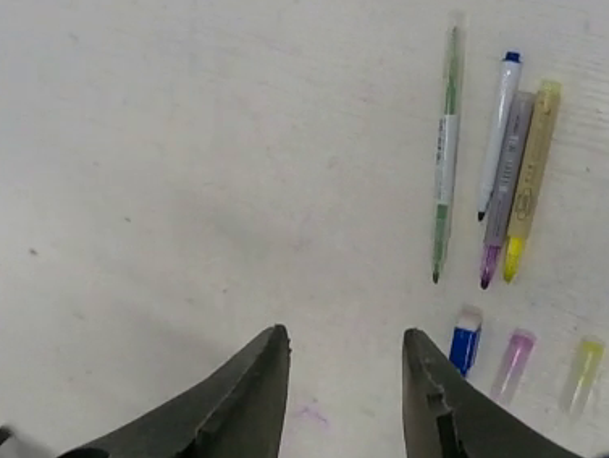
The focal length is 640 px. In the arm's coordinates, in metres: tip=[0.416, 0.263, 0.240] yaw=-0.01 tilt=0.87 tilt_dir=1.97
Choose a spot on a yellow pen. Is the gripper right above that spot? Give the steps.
Yellow pen: at (548, 102)
Where the gripper would land: (528, 266)
Error right in the picture ~ 0.010 m
Error up in the picture ~ 0.084 m
Picture right, in the arm's axes = (cos(yaw), sin(yaw)) = (cos(-0.01), sin(-0.01)) = (1.000, -0.010)
Picture up, in the arm's axes = (-sin(yaw), cos(yaw)) = (0.010, 1.000)
Move = error right * picture right + error up * picture up = 0.010 * (1.000, -0.010) + 0.084 * (0.010, 1.000) = (0.011, 0.084) m
New position = tip + move = (0.416, 0.263) + (0.011, 0.084) = (0.427, 0.347) m
Length of the move = sqrt(0.011**2 + 0.084**2) = 0.085 m
Lined up (within 0.02 m)? 0.085 >= 0.02, so no
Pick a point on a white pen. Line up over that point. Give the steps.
White pen: at (511, 65)
Where the gripper would land: (528, 266)
Error right in the picture ~ -0.009 m
Error up in the picture ~ 0.104 m
Picture right, in the arm's axes = (cos(yaw), sin(yaw)) = (cos(-0.01), sin(-0.01)) = (1.000, -0.010)
Picture up, in the arm's axes = (-sin(yaw), cos(yaw)) = (0.010, 1.000)
Move = error right * picture right + error up * picture up = -0.009 * (1.000, -0.010) + 0.104 * (0.010, 1.000) = (-0.008, 0.104) m
New position = tip + move = (0.416, 0.263) + (-0.008, 0.104) = (0.408, 0.367) m
Length of the move = sqrt((-0.008)**2 + 0.104**2) = 0.104 m
Lined up already (within 0.02 m)? 0.104 >= 0.02, so no
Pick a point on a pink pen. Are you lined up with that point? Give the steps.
Pink pen: at (516, 360)
Where the gripper would land: (528, 266)
Error right in the picture ~ -0.005 m
Error up in the picture ~ -0.053 m
Picture right, in the arm's axes = (cos(yaw), sin(yaw)) = (cos(-0.01), sin(-0.01)) = (1.000, -0.010)
Picture up, in the arm's axes = (-sin(yaw), cos(yaw)) = (0.010, 1.000)
Move = error right * picture right + error up * picture up = -0.005 * (1.000, -0.010) + (-0.053) * (0.010, 1.000) = (-0.006, -0.053) m
New position = tip + move = (0.416, 0.263) + (-0.006, -0.053) = (0.410, 0.210) m
Length of the move = sqrt((-0.006)**2 + (-0.053)**2) = 0.053 m
Lined up (within 0.02 m)? 0.053 >= 0.02, so no
